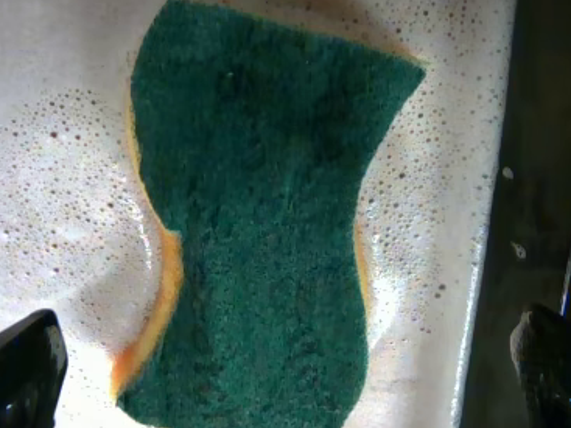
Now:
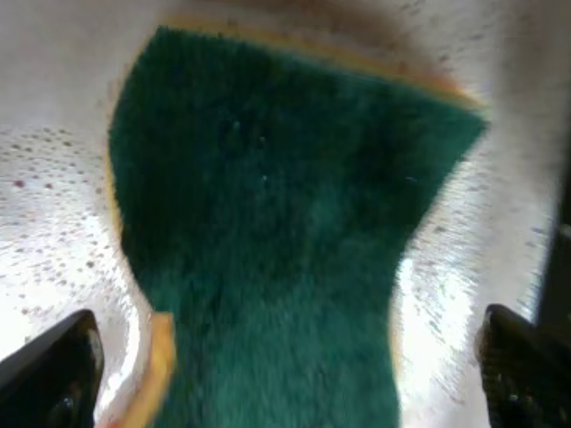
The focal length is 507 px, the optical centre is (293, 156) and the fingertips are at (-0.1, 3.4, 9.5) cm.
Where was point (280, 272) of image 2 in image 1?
[265, 197]
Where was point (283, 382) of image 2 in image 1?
[270, 292]
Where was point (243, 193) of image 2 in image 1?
[235, 129]
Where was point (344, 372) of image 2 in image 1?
[320, 285]
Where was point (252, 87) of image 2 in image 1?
[241, 44]
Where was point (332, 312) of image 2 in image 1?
[308, 233]
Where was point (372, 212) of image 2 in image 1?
[336, 145]
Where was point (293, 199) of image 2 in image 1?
[274, 137]
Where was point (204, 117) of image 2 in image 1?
[204, 67]
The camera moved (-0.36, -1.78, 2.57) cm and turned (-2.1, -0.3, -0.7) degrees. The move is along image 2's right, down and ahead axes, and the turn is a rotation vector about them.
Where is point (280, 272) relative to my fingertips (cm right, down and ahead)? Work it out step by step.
Match in image 1: (265, 197)
Lens distortion: small
Corrected for the turn = (265, 197) rotated by (2.1, 0.3, 0.7) degrees = (267, 178)
Shift in y = 178 - 272 = -94 px
Pixels from centre = 178 - 156 = 22 px
Depth = (focal length * move down - pixels from centre * move ahead) / shift = (507 * (-1.78) - 22 * 2.57) / (-94) = (-902.46 - 56.54) / (-94) = -959 / (-94) = 10.2 cm
Right of the camera = (x - centre x) * depth / focal length = (280 - 293) * 10.2 / 507 = -0.3 cm
Down from the camera = (y - centre y) * depth / focal length = (272 - 156) * 10.2 / 507 = 2.3 cm
Offset = (right, down, depth) - fingertips = (-0.3, 2.3, 10.2) - (-0.1, 3.4, 9.5) = (-0.2, -1.1, 0.7) cm
Is that point where the fingertips would close? maybe
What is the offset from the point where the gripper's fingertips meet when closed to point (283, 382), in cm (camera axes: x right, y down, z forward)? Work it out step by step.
Match in image 1: (270, 292)
Lens distortion: small
Corrected for the turn = (270, 292) rotated by (2.1, 0.3, 0.7) degrees = (271, 272)
Shift in y = 272 - 382 = -110 px
Pixels from centre = 272 - 156 = 116 px
Depth = (focal length * move down - pixels from centre * move ahead) / shift = (507 * (-1.78) - 116 * 2.57) / (-110) = (-902.46 - 298.12) / (-110) = -1200.58 / (-110) = 10.9 cm
Right of the camera = (x - centre x) * depth / focal length = (283 - 293) * 10.9 / 507 = -0.2 cm
Down from the camera = (y - centre y) * depth / focal length = (382 - 156) * 10.9 / 507 = 4.9 cm
Offset = (right, down, depth) - fingertips = (-0.2, 4.9, 10.9) - (-0.1, 3.4, 9.5) = (-0.1, 1.5, 1.4) cm
Is that point where the fingertips would close? no
